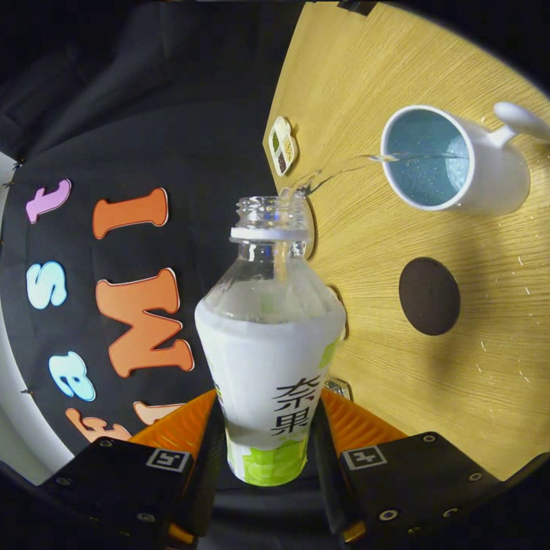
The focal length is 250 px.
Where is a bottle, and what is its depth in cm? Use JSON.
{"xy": [270, 315], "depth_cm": 8.3}
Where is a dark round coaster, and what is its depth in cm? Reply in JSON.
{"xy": [429, 287], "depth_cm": 25.8}
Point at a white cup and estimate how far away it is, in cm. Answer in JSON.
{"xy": [456, 174], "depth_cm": 16.4}
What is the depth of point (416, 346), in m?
0.29
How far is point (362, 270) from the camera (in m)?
0.40
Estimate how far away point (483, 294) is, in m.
0.18
